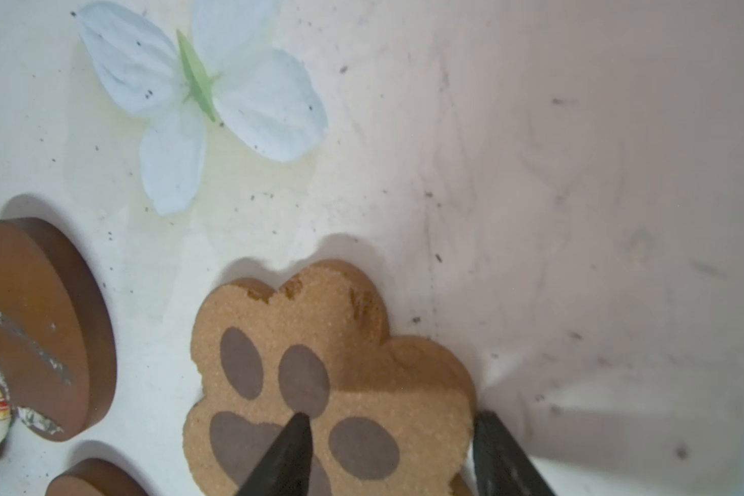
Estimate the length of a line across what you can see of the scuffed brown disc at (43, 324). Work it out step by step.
Actual span ≈ 10.0 cm
Edge pixels: (6, 220), (81, 430)
Apparent span = √((81 - 6)² + (430 - 220)²) = 223 px
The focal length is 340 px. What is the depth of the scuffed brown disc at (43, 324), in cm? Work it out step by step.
Distance = focal length · actual span / apparent span = 340 · 10.0 / 223 = 15.2 cm
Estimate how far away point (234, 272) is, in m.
0.125
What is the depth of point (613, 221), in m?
0.077
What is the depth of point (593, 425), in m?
0.085
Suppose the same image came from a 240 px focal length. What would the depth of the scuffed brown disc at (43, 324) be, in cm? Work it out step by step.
Distance = focal length · actual span / apparent span = 240 · 10.0 / 223 = 10.8 cm
